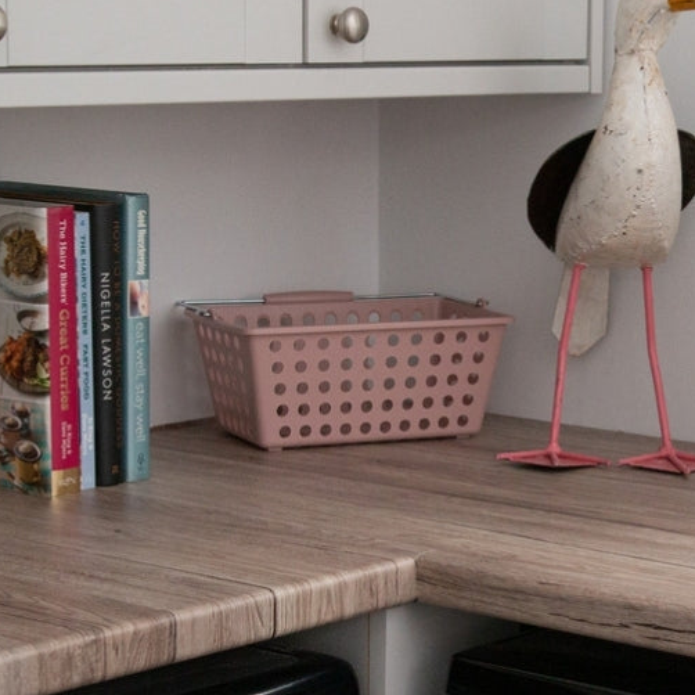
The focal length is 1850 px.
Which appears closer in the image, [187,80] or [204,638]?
[204,638]

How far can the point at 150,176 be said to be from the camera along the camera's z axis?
2.12 metres

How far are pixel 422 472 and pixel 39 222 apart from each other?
456 mm

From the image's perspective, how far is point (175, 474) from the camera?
1891mm

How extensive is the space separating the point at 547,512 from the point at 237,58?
514 millimetres

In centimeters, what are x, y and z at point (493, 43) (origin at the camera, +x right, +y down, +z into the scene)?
(16, -32, 198)

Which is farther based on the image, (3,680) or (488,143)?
(488,143)

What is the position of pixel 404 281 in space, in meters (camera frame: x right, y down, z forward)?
(0.07, -0.08, 2.33)

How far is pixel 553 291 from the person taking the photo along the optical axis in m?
2.17

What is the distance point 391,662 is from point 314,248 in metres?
0.86

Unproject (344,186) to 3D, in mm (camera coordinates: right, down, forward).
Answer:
(-4, -201, 2327)

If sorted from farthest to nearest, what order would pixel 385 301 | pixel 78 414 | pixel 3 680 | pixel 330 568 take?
pixel 385 301 > pixel 78 414 > pixel 330 568 > pixel 3 680

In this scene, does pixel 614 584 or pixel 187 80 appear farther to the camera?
pixel 187 80

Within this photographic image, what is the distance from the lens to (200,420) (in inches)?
86.2

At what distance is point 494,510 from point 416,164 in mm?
719

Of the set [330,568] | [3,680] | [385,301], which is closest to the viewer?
[3,680]

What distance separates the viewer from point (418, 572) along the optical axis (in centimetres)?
151

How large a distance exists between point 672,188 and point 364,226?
57 cm

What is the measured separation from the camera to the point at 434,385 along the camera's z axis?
2.05 m

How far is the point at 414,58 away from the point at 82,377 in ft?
1.53

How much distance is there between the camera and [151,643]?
133 cm

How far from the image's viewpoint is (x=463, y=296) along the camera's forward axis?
7.45ft

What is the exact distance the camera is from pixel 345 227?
2.33m
